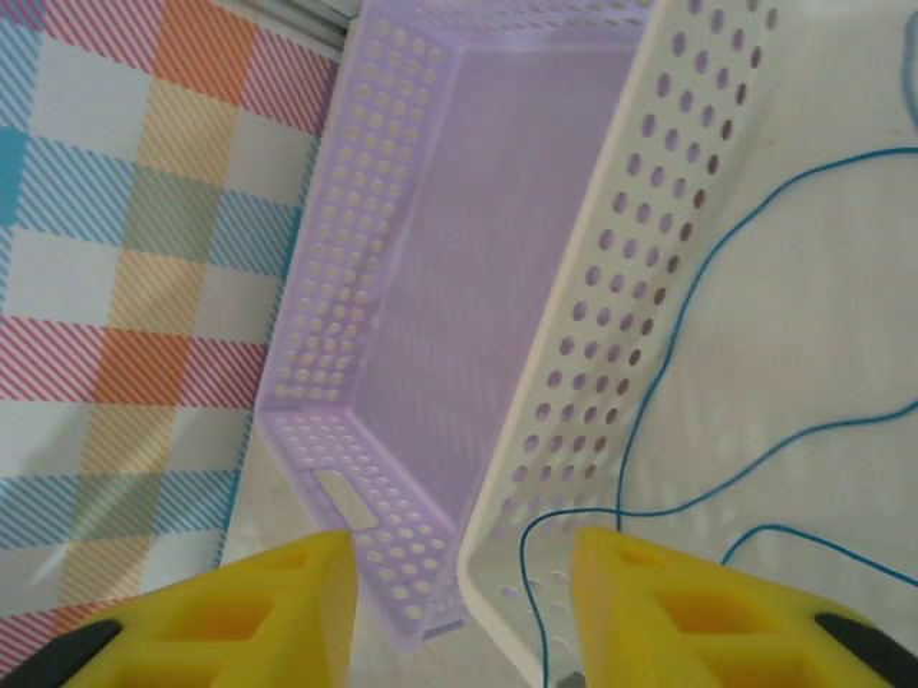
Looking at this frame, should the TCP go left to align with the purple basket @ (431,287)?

yes

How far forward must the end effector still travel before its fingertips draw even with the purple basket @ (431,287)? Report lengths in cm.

32.8

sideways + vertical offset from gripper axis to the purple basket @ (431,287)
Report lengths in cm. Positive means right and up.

(-1.9, -7.4)

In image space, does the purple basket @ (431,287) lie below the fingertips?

no

